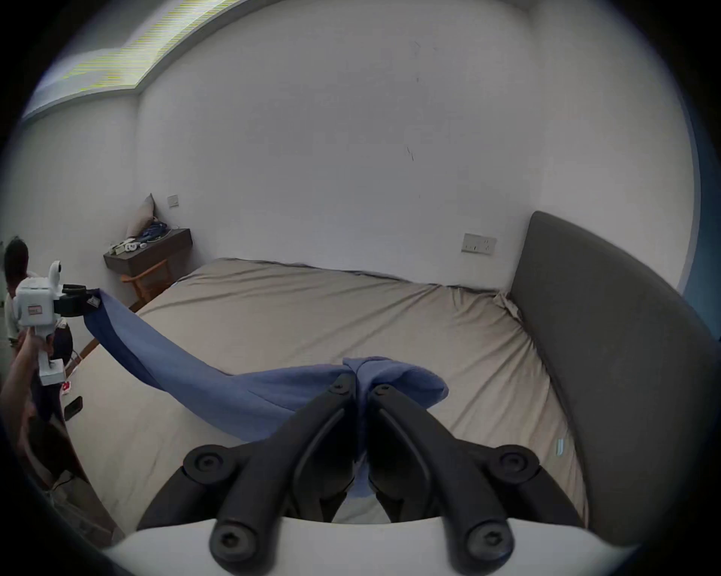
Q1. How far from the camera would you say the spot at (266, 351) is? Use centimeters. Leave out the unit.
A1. 67

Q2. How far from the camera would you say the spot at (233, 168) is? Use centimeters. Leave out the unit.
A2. 103

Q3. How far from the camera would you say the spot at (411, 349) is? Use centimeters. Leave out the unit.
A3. 71

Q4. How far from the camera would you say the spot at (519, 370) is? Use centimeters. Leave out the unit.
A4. 59

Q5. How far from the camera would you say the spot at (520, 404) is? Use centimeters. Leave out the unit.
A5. 47

